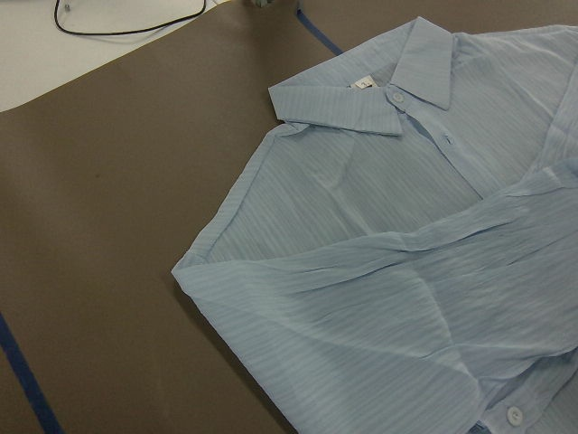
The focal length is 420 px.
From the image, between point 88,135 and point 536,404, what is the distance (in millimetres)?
433

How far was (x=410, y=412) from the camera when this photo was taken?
0.296m

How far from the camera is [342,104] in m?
0.418

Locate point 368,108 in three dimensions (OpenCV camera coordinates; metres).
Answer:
(0.078, -0.110, 0.418)

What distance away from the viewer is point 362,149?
0.399m

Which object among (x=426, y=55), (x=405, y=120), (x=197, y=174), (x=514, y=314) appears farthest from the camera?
(x=426, y=55)

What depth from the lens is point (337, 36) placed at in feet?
1.532

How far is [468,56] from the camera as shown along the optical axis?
1.517 feet

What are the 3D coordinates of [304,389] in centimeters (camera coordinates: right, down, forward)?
(1.1, 12.2, 30.2)

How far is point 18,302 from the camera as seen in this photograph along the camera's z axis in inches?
12.62

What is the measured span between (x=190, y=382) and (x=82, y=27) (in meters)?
0.546

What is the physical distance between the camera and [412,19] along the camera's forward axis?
19.22 inches

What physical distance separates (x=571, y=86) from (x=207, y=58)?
0.391m

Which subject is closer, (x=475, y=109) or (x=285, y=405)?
(x=285, y=405)

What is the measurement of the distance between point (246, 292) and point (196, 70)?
24.4 centimetres

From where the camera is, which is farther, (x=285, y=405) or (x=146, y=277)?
(x=146, y=277)

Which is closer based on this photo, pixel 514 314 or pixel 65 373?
pixel 65 373

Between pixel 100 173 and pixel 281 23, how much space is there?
25.7cm

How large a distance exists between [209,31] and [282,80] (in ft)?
0.343

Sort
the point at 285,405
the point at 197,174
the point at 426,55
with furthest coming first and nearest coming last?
the point at 426,55 > the point at 197,174 > the point at 285,405

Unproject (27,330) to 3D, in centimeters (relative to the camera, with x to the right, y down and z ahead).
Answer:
(-19.5, 8.3, 31.2)

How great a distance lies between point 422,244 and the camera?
14.01 inches

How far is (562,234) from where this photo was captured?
0.365 metres
